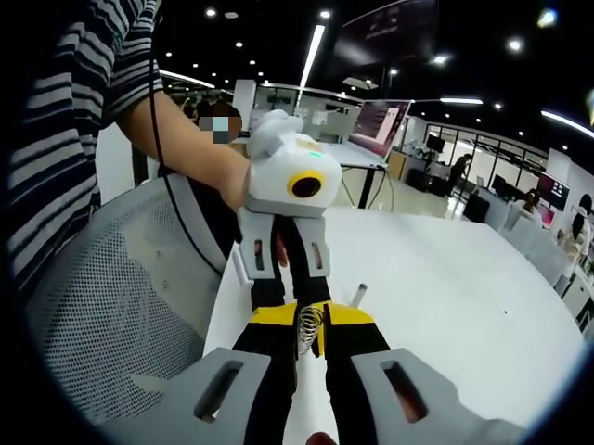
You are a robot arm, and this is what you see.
### Is it the spot at x=174, y=165 or the spot at x=271, y=95 that's farther from the camera?
spot at x=271, y=95

### So how far away from us is the spot at x=355, y=223 in this picture in meters? Leave out the unit.
0.535

### Is the spot at x=440, y=134 less than 9 m from the camera? Reply YES or NO.
YES

